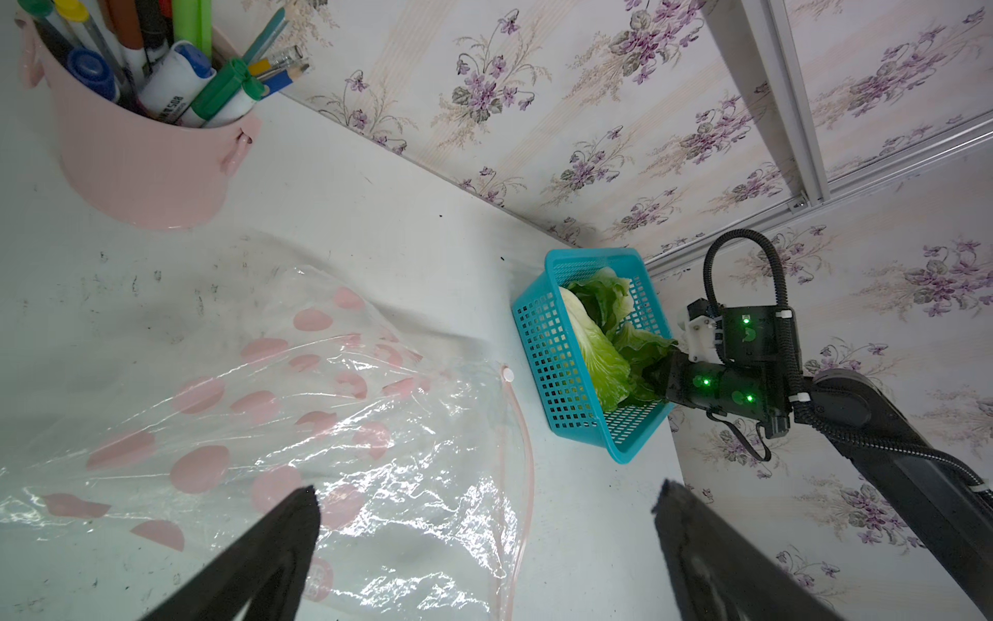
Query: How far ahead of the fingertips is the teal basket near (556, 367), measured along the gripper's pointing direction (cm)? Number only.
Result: 31.9
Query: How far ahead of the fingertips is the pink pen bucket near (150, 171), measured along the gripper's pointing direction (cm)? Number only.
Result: 16.2
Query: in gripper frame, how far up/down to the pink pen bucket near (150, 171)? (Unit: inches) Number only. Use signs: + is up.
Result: 2.4
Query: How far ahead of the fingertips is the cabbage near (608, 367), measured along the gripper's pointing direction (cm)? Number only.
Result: 33.3
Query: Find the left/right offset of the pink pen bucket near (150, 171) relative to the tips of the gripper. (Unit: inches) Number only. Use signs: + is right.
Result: -8.2
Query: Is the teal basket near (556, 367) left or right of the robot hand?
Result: right
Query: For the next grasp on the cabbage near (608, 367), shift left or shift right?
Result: right
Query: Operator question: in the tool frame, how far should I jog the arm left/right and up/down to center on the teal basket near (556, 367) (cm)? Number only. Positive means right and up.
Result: [8.9, -19.2]
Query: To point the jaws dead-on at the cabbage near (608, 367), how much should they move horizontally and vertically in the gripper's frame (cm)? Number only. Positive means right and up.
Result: [16.4, -20.2]
